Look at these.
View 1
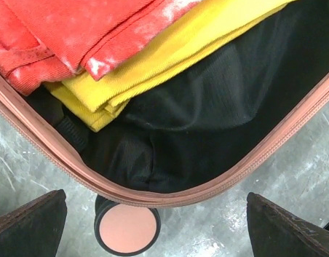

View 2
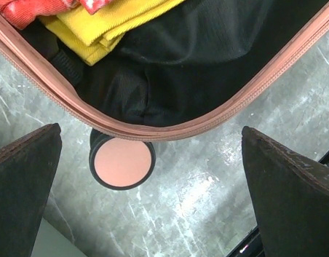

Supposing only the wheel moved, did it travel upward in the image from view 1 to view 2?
yes

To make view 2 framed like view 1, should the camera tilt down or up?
up

